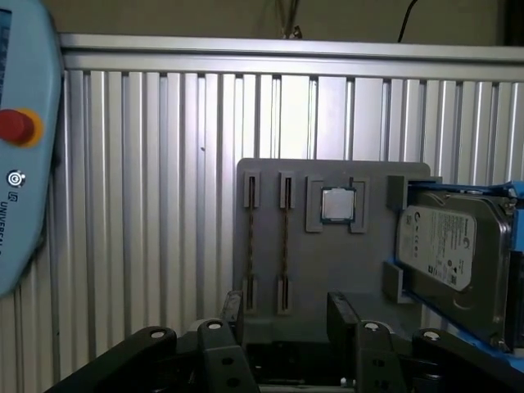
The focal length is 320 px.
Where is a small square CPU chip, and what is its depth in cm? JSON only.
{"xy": [336, 205], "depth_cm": 33.2}
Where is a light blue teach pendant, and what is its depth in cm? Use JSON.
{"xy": [20, 164], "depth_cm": 30.8}
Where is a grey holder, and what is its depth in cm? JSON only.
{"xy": [327, 246], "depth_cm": 34.7}
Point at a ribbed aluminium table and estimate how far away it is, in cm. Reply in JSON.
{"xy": [164, 164], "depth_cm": 34.5}
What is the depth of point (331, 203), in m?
0.332
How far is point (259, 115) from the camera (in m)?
0.343
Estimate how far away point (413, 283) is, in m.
0.308
